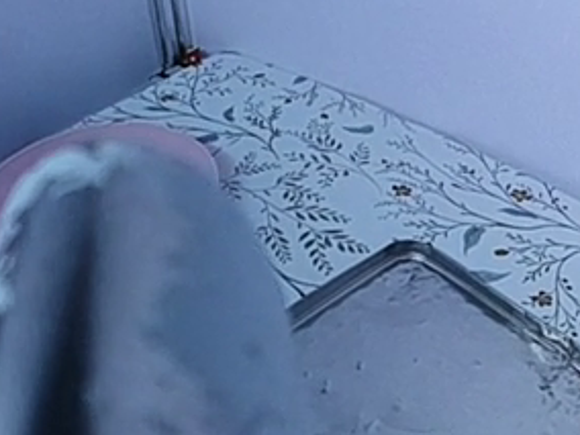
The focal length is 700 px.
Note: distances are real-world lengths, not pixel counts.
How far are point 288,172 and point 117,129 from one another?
0.15m

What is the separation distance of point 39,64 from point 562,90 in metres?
0.48

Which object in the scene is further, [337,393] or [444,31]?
[444,31]

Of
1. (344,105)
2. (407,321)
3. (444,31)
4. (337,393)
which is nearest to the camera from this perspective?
(337,393)

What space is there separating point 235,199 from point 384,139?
0.464ft

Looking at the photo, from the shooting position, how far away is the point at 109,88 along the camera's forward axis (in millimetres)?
734

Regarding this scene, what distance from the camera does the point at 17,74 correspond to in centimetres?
63.9

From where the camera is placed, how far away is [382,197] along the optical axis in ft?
1.71

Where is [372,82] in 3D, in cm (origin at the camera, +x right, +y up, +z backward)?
(7.5, 12.1, -61.9)

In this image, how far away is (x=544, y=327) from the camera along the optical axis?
0.41m

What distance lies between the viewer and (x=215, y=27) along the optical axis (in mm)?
728

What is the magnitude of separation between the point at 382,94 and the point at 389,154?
0.257 feet

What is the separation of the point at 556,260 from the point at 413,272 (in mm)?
104

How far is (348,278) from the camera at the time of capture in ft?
1.46

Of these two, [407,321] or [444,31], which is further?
[444,31]

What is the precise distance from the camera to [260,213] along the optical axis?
1.681 feet

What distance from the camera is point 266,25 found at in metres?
0.67

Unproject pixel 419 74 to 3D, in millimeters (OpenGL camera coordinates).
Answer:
(110, 121, -576)

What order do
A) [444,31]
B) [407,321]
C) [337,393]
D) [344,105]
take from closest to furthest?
1. [337,393]
2. [407,321]
3. [444,31]
4. [344,105]

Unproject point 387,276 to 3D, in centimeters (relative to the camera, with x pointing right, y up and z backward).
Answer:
(6.3, -3.8, -45.2)

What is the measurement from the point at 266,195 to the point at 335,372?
0.18m

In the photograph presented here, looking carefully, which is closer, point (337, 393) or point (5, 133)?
point (337, 393)

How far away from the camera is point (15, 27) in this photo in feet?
2.02
